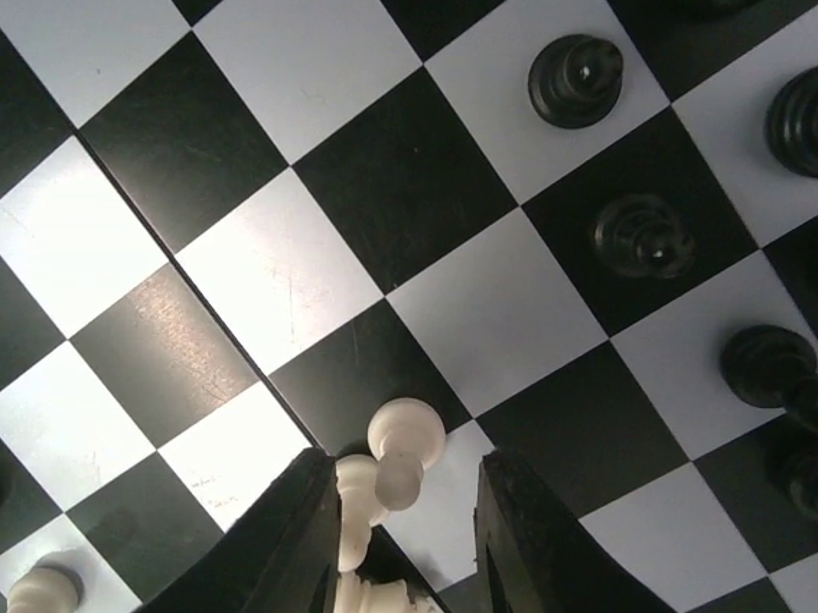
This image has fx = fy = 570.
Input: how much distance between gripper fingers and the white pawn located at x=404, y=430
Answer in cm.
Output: 1.4
